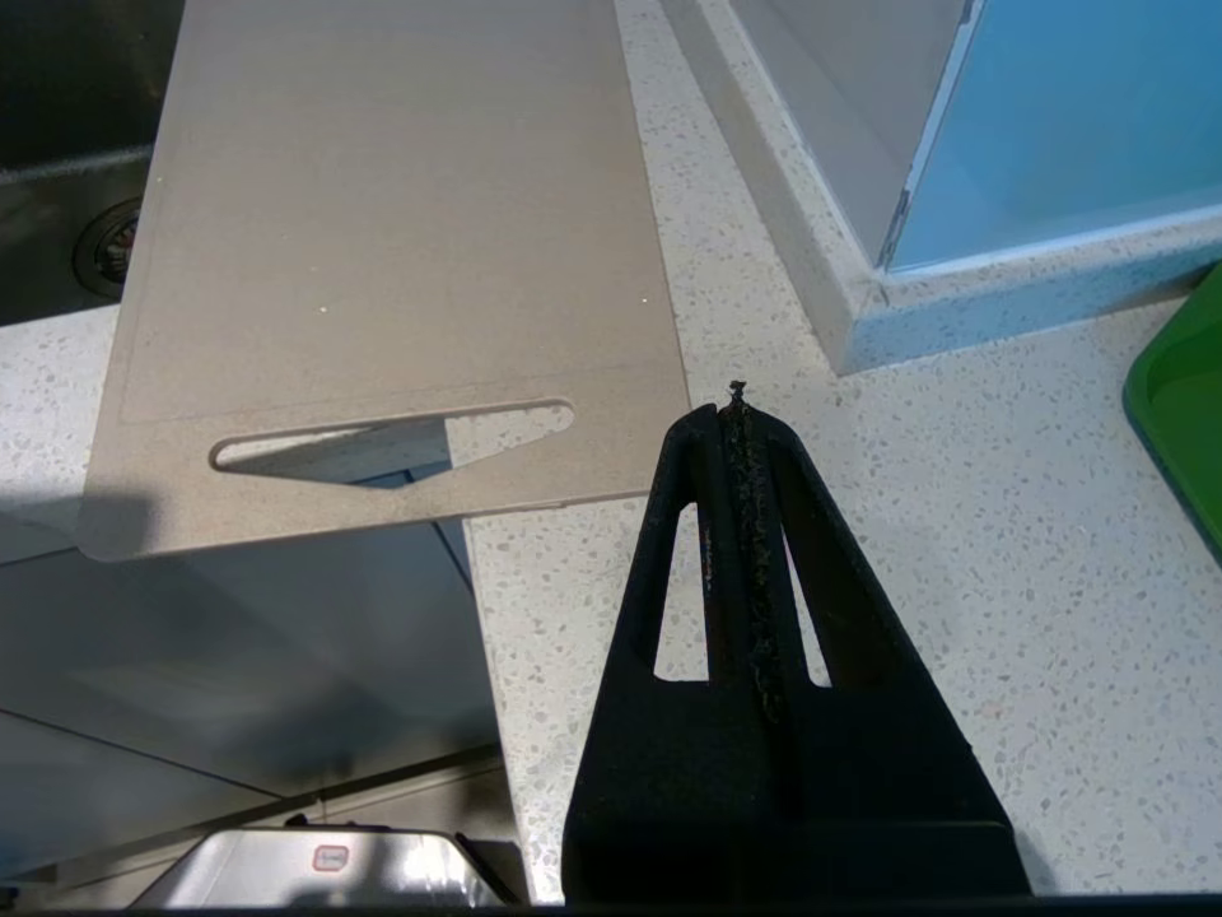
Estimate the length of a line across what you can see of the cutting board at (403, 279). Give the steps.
Real size ≈ 25.8 cm
Edges: (129, 279), (665, 279)
Size in pixels = 665 - 129 = 536 px
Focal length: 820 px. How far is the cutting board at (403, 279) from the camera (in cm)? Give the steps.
Distance from the camera = focal length × real size / size in pixels = 820 × 25.8 / 536 = 39.5 cm
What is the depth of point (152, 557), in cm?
33.5
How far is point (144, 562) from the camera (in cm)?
33.9
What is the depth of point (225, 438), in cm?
35.2
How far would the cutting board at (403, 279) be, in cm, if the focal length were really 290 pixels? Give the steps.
Distance from the camera = focal length × real size / size in pixels = 290 × 25.8 / 536 = 14.0 cm
